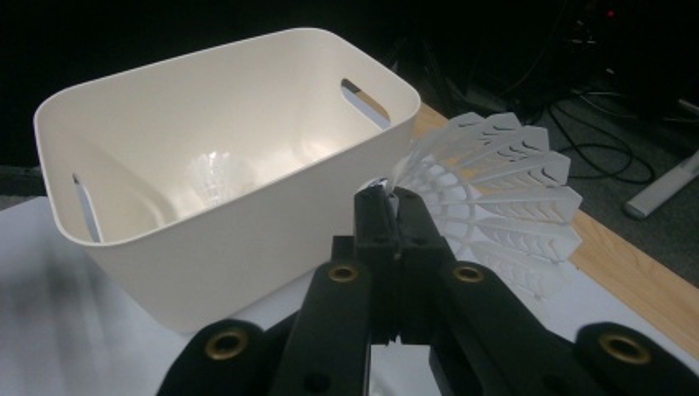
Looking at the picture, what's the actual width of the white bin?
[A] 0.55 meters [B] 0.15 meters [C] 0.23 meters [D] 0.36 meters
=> C
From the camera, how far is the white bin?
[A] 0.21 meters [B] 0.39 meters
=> B
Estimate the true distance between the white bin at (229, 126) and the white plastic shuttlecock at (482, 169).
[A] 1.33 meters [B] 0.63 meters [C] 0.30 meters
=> C
